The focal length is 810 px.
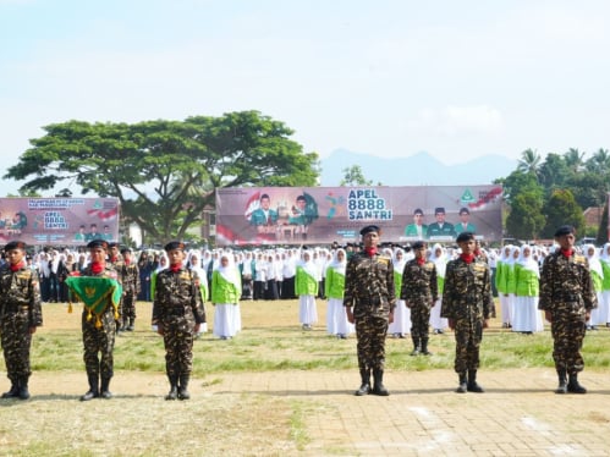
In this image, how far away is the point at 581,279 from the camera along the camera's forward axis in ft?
33.4

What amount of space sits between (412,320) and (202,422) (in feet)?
20.8

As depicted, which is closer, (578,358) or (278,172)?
(578,358)

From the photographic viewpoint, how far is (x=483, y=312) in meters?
10.2

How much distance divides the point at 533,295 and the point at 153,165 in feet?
117

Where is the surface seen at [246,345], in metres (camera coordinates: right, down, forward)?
(-1.11, 2.21, 15.27)

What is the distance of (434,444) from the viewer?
7208 mm

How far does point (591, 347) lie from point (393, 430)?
7569 millimetres

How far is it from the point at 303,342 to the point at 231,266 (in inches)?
88.3

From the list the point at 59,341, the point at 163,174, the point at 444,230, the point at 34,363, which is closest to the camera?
the point at 34,363

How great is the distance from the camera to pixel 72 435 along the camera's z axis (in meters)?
7.74

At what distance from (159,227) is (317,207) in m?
23.3

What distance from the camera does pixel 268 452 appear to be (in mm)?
7014

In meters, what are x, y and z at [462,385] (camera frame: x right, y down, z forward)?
(1.92, 1.91, 9.89)

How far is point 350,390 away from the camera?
10.2m

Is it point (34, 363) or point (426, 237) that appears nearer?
point (34, 363)

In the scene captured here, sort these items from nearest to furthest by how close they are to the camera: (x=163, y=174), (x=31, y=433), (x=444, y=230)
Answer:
(x=31, y=433) < (x=444, y=230) < (x=163, y=174)

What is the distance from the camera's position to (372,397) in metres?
9.58

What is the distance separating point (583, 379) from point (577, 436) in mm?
3838

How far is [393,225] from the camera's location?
1195 inches

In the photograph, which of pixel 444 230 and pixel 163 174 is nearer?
pixel 444 230

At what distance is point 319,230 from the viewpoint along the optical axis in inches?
1211

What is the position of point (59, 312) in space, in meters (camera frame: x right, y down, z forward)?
(-7.37, 2.51, 24.12)
